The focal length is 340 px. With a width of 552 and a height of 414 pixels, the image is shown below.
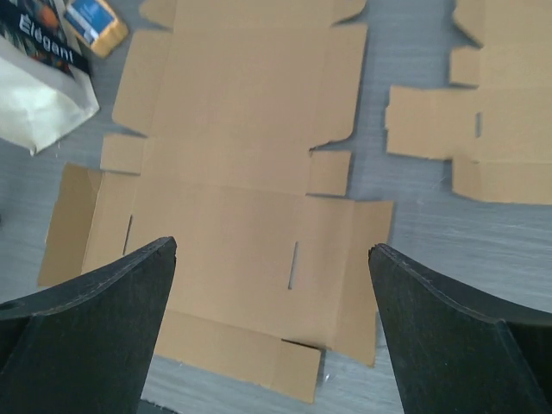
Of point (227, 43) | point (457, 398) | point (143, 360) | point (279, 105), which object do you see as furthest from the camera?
point (227, 43)

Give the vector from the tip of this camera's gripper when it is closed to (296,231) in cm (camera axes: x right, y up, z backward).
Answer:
(2.7, -1.4, -28.1)

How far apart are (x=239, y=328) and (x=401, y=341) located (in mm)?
348

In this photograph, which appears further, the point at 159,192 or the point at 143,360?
the point at 159,192

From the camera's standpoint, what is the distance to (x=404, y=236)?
1.295 ft

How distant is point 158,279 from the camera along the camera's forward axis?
129mm

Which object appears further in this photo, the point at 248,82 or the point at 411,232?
the point at 248,82

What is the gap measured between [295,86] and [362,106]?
0.097 metres

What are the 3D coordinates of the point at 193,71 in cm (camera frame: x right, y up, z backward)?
(-12.8, 20.7, -51.4)

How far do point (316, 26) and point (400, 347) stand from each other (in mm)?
466

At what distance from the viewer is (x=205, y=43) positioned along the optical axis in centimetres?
51.6

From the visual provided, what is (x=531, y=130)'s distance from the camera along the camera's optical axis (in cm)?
37.5

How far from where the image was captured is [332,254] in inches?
16.29

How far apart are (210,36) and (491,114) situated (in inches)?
15.94

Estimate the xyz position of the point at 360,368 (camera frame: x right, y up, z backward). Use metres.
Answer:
(0.096, -0.186, -0.384)

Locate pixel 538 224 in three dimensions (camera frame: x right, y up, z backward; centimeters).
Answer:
(28.1, -1.9, -36.0)

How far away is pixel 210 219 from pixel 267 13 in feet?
1.030

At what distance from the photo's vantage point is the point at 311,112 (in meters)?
0.451

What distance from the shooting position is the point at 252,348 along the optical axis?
42.0 cm

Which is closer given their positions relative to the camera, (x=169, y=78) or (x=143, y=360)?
(x=143, y=360)

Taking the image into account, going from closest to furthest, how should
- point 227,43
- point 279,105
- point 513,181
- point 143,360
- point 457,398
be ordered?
1. point 457,398
2. point 143,360
3. point 513,181
4. point 279,105
5. point 227,43

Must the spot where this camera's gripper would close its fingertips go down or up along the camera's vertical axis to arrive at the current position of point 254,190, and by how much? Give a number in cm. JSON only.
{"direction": "up", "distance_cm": 4.0}

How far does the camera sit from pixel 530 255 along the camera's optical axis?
357mm

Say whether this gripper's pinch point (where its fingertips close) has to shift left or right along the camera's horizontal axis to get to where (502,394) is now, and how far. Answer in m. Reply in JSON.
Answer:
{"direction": "right", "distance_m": 0.047}

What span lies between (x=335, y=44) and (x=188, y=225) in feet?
1.054

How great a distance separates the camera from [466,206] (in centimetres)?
38.2

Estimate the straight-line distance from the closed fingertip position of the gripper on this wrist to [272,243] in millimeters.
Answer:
289
